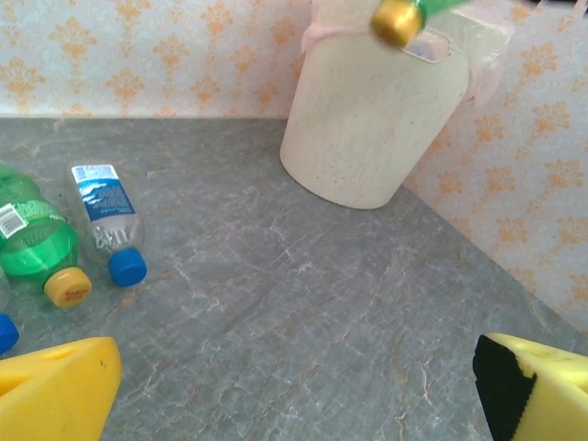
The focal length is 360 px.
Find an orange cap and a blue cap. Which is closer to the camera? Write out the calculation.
Orange cap: pixel (68, 287), depth ≈ 28.2 cm
Blue cap: pixel (127, 266), depth ≈ 31.6 cm
Comparison: 28.2 < 31.6
Closer: orange cap
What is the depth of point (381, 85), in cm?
45.7
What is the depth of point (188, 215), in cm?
45.2
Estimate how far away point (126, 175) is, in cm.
47.2
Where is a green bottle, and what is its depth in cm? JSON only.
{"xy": [38, 238], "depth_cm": 29.3}
